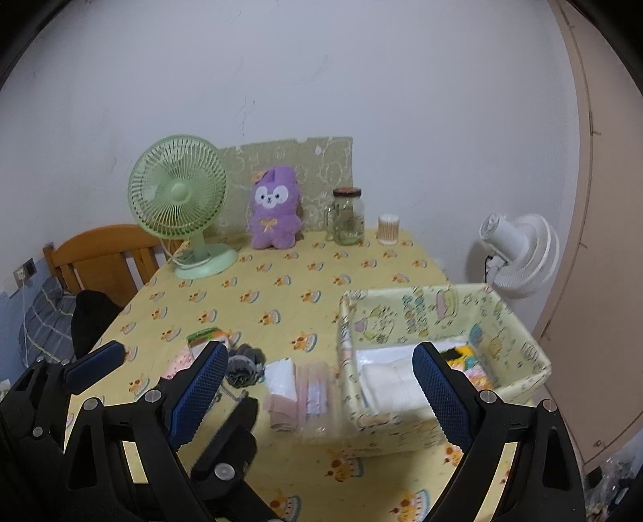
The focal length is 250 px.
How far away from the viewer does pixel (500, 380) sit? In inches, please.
Around 8.1 in

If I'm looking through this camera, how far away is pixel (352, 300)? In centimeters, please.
Around 26.5 cm

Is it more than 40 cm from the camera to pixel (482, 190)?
Yes

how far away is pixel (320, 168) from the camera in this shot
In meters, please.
Around 0.641 m

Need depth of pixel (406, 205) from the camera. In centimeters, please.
Around 69.3 cm

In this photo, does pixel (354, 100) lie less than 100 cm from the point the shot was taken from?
Yes

